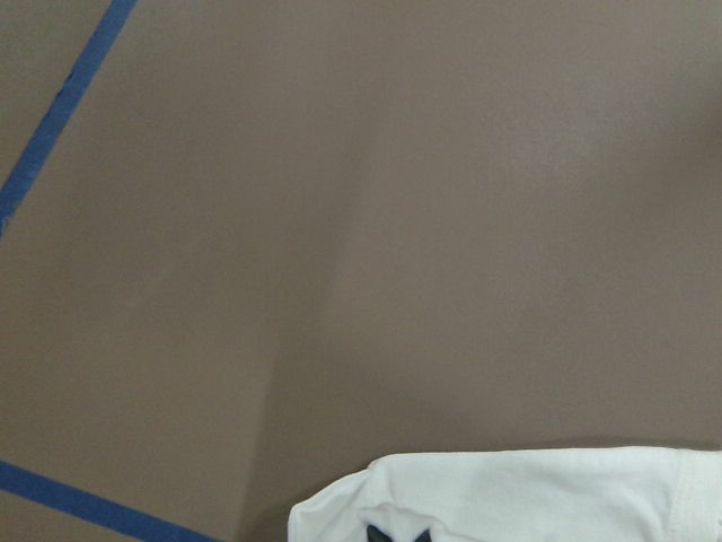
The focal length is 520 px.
Guess how far pixel (244, 481) is from the lens. 221 millimetres
Estimate depth: pixel (662, 414). 264 millimetres
Where along the depth axis is pixel (205, 105), counting from the camera? 245 millimetres
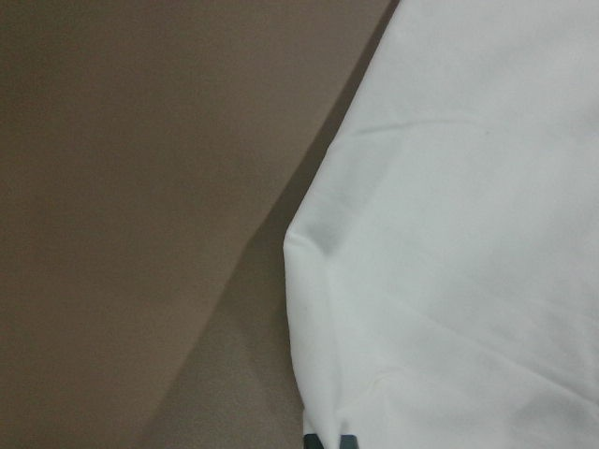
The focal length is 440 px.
Guess how far pixel (249, 108) is from the lens. 205 millimetres
Estimate depth: pixel (97, 361). 200 millimetres
Where along the depth axis is pixel (352, 195), counting from the camera? 218 millimetres
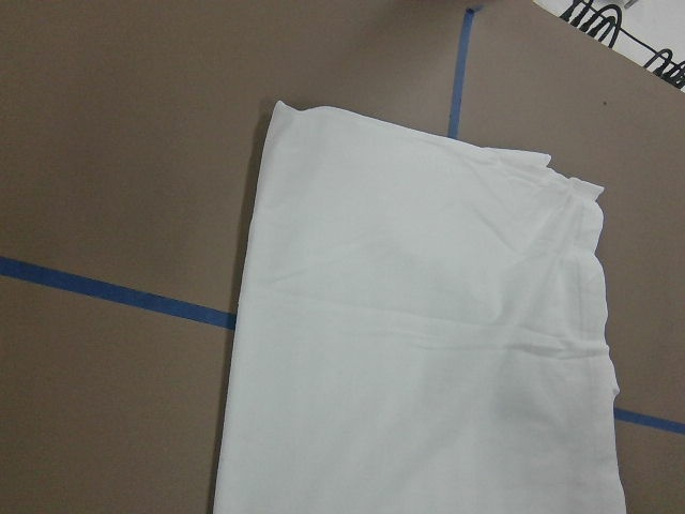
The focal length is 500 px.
Guess how far pixel (521, 94) is from the lens. 484 millimetres
Estimate depth: pixel (216, 313). 318 millimetres
Where along the depth axis is pixel (683, 428), counting from the camera? 468 millimetres
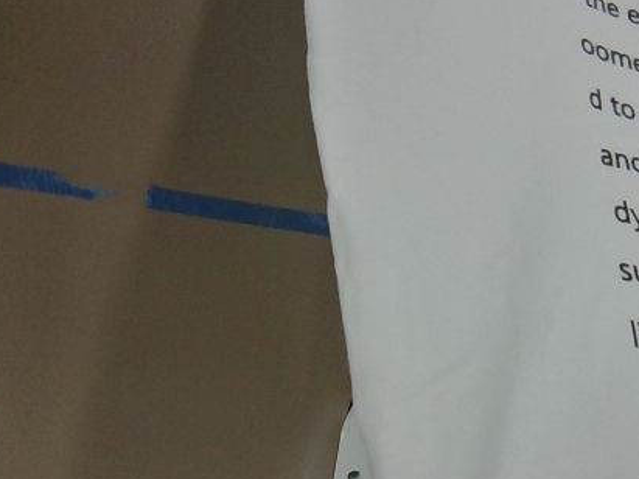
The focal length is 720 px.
Guess how far pixel (235, 307) is from the lens. 348 millimetres
Estimate depth: pixel (265, 333). 352 millimetres
Where along the depth axis is pixel (87, 150), counting from the camera? 330 millimetres
